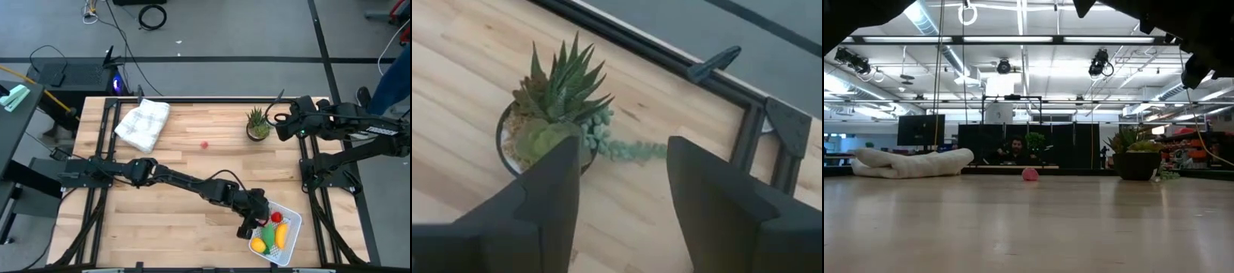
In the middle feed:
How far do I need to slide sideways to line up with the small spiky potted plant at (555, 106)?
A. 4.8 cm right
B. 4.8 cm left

B

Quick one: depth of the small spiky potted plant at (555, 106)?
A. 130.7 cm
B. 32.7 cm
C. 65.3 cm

B

